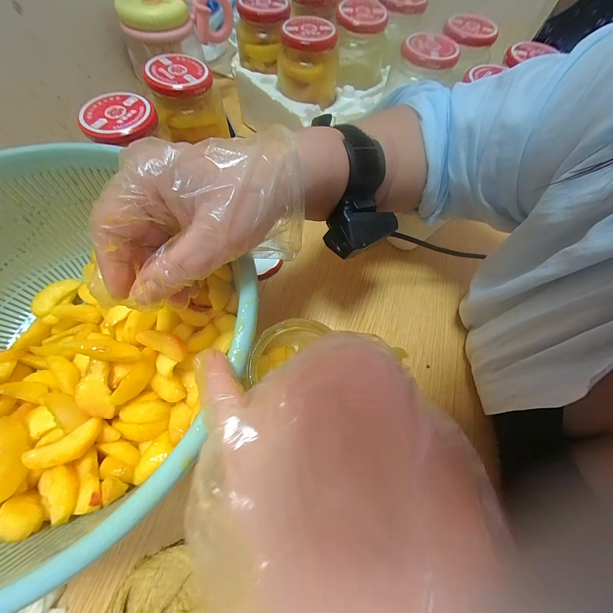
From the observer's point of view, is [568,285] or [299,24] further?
[299,24]

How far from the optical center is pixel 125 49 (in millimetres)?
399

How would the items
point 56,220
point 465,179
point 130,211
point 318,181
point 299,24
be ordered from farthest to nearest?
1. point 299,24
2. point 56,220
3. point 465,179
4. point 318,181
5. point 130,211

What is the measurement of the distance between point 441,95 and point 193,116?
267 millimetres

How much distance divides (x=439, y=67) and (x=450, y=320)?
0.31m

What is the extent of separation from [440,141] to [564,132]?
0.08m

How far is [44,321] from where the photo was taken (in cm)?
26.0

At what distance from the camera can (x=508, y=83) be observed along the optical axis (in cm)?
19.6

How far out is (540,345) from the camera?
19.1 centimetres

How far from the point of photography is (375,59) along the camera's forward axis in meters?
0.40

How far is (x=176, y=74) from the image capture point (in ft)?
0.94

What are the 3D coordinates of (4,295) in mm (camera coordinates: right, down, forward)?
(-317, -12, 272)

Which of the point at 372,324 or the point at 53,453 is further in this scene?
the point at 372,324

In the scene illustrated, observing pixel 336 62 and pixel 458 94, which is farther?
pixel 336 62

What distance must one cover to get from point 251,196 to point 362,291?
0.691ft

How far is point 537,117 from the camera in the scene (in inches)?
6.93

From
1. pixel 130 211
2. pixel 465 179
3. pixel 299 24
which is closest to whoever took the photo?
pixel 130 211

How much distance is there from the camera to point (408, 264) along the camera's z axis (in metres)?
0.34

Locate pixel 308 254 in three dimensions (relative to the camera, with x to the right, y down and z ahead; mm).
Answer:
(2, -68, 335)

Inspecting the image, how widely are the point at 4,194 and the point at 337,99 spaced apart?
1.347 ft

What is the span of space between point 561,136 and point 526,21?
511 mm

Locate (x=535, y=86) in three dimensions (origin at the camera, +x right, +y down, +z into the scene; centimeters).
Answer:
(16.0, -15.4, 18.1)

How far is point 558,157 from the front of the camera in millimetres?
172
